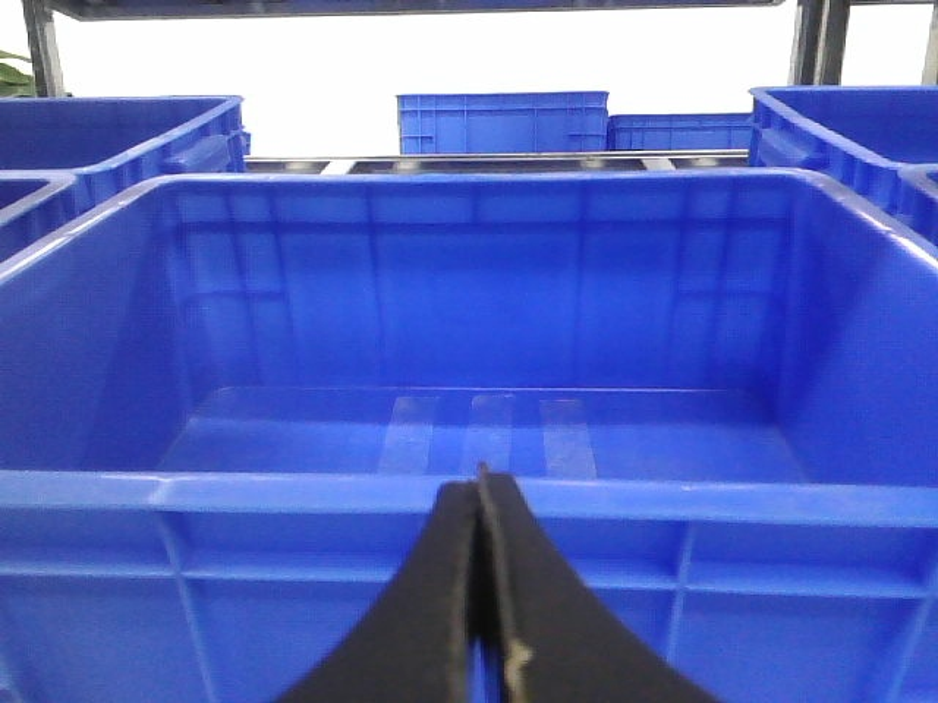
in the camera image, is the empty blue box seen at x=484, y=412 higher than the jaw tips yes
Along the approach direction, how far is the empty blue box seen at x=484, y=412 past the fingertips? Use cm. 35.5
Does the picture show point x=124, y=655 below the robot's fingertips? yes
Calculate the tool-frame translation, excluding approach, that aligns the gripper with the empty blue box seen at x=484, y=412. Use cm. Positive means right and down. 0.8, 15.7
